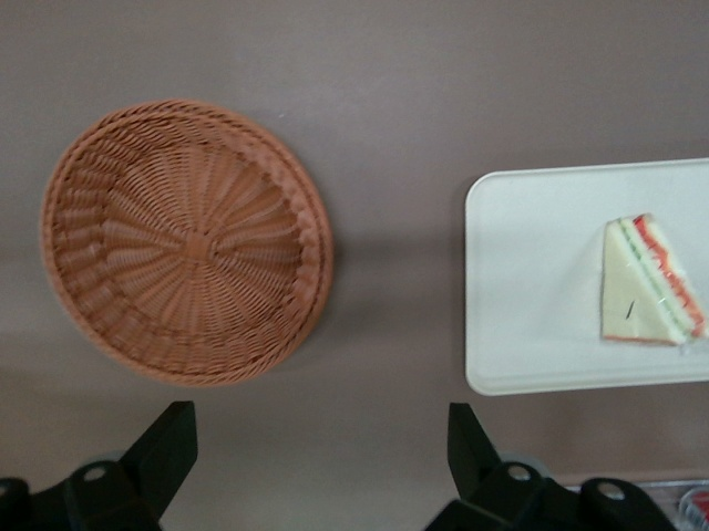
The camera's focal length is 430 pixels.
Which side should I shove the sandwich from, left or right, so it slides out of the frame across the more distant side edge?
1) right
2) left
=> 1)
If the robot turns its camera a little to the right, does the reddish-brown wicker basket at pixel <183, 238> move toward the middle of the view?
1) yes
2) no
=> 2)
